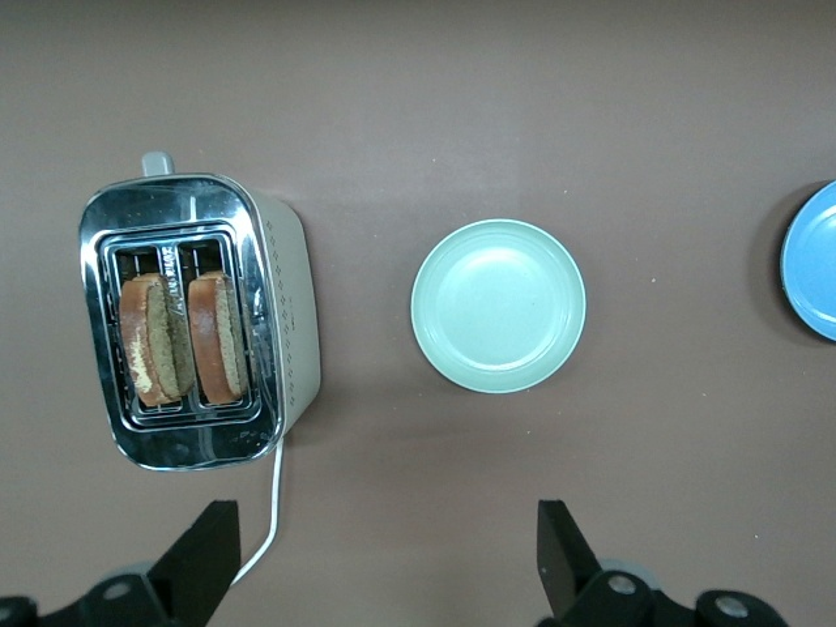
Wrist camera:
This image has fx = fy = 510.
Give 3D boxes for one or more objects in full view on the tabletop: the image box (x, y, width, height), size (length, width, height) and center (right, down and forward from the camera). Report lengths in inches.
mint green plate: [411, 219, 176, 174], [7.6, 7.6, 0.8], [3.6, -0.3, 23.1] in

